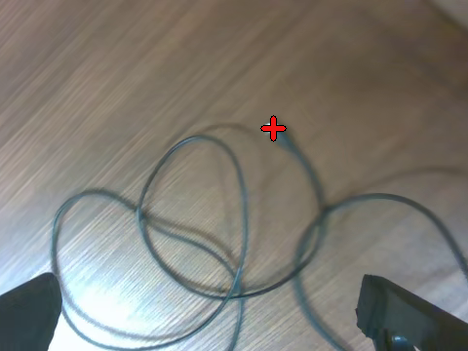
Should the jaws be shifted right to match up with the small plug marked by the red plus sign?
yes
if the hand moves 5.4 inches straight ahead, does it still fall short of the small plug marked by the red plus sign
yes
